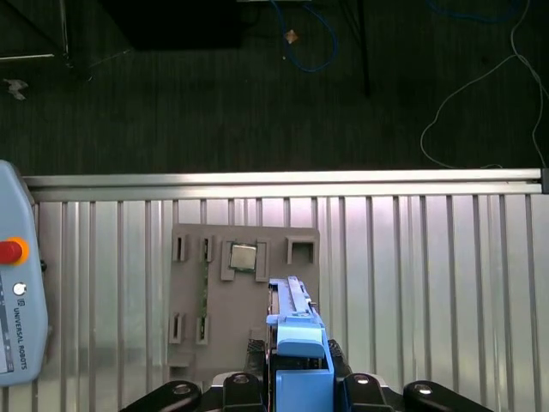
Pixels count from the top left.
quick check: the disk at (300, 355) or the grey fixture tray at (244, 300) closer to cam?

The disk

